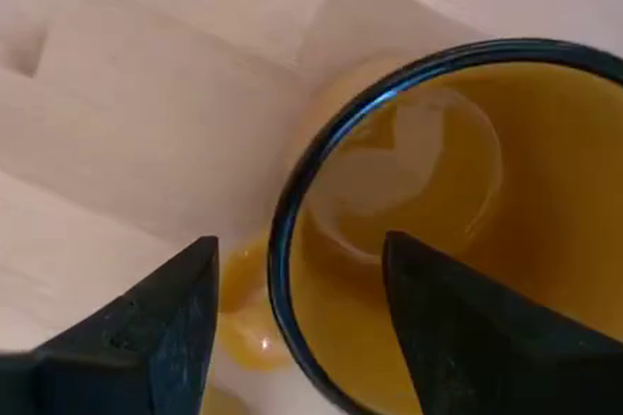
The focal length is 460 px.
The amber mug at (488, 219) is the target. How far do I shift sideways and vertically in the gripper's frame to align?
8.4 centimetres right; 2.7 centimetres down

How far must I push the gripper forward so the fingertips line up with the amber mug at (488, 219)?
7.5 centimetres

